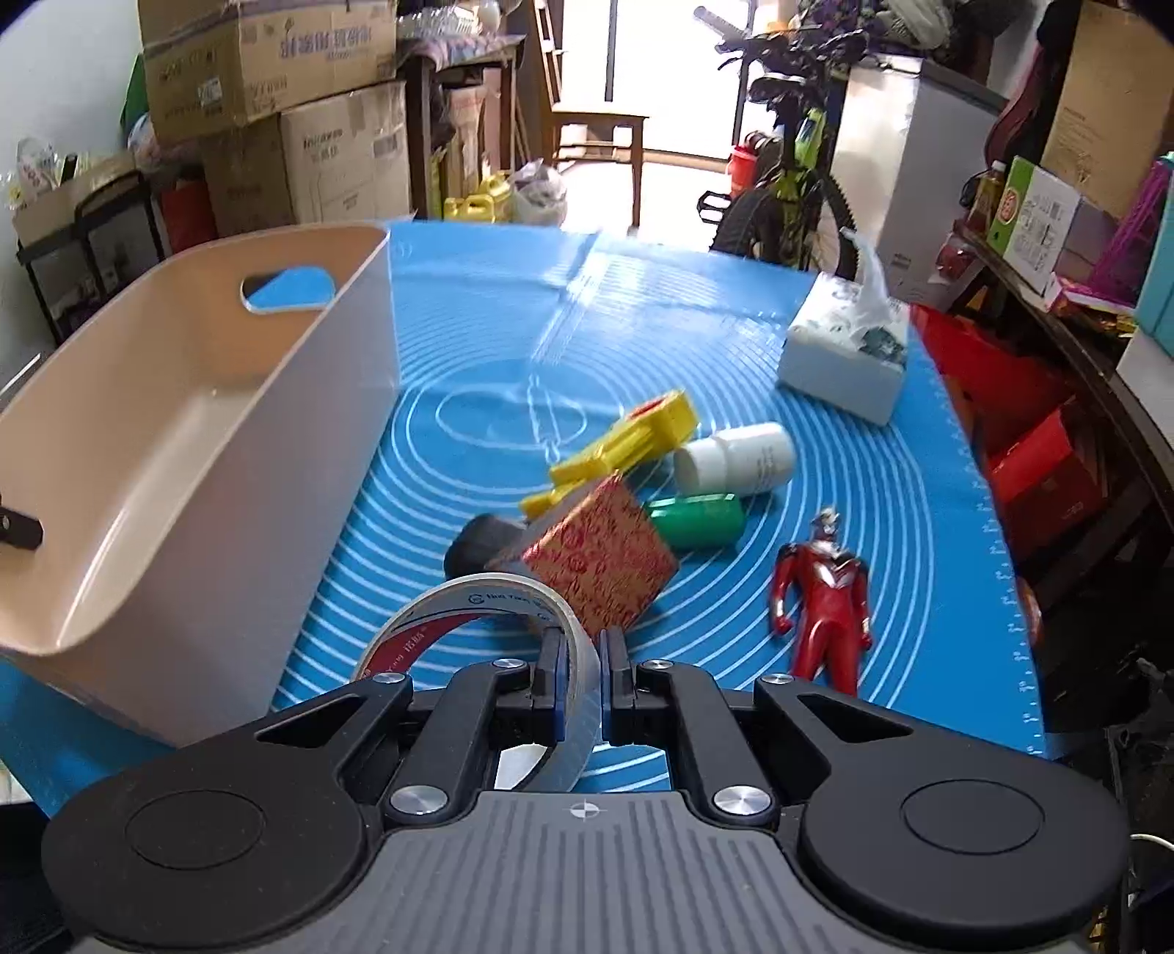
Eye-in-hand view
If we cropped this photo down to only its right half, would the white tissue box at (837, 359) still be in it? yes
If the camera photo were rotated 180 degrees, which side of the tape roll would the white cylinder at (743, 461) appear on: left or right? left
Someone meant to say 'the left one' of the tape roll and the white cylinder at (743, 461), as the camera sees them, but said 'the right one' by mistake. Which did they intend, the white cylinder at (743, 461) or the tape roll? the tape roll
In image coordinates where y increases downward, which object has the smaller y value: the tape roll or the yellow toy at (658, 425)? the yellow toy
